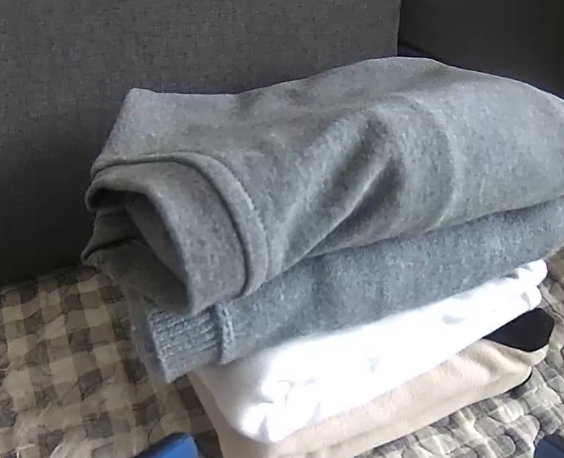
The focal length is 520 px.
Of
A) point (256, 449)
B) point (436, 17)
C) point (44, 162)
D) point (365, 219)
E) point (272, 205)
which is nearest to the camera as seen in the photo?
point (272, 205)

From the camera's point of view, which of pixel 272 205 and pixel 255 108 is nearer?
pixel 272 205

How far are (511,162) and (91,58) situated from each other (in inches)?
10.29

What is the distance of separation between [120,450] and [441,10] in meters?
0.42

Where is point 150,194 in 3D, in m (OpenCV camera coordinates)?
(-0.038, -0.011, 0.150)

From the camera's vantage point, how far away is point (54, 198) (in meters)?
0.32

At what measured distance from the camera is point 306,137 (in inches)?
6.46

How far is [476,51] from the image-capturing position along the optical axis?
1.416 ft

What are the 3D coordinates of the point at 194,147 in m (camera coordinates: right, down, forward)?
(-0.030, -0.028, 0.174)

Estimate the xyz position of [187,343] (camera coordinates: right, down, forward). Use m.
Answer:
(-0.033, 0.038, 0.174)

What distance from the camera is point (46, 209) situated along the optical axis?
0.33 metres

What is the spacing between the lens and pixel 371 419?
241 millimetres

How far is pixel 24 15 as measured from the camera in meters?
0.29

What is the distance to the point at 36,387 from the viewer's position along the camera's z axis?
290 mm

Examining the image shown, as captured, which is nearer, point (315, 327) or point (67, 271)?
point (315, 327)

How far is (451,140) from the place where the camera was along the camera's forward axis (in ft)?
0.57

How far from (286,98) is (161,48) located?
0.14m

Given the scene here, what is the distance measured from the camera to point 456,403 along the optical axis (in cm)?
27.0

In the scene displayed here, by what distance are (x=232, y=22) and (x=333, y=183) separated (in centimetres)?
22.3

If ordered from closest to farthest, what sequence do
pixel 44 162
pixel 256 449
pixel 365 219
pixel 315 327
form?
pixel 365 219 < pixel 315 327 < pixel 256 449 < pixel 44 162

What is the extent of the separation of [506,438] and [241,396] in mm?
169

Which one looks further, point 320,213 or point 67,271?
point 67,271

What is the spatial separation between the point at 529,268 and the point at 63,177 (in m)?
0.28
